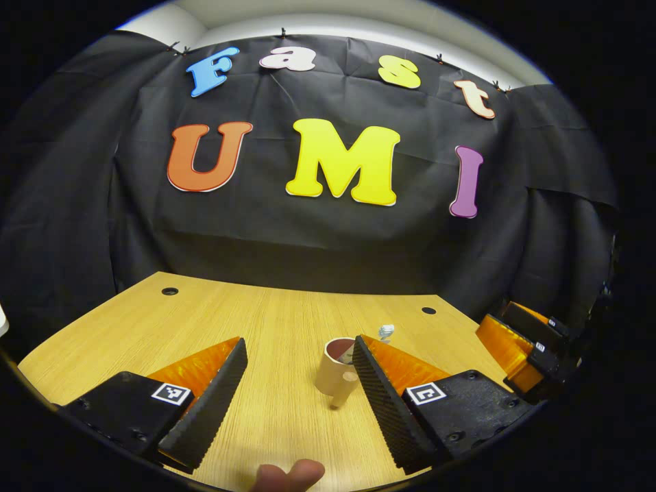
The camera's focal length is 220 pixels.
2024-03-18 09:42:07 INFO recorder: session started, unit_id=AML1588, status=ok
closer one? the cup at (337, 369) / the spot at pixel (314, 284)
The cup at (337, 369)
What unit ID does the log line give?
The unit ID in the log line is AML1588.
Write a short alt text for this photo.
A wide-angle view past two gripper jaws of a wooden table, with colorful letters on a black curtain behind it.
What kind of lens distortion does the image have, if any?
Strong fisheye distortion with dark corners
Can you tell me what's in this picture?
Black and orange gripper jaws reach over a light wooden table with a pale cup on it, in front of a dark curtain decorated with large colored letters.
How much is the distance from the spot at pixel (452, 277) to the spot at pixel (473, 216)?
27 cm
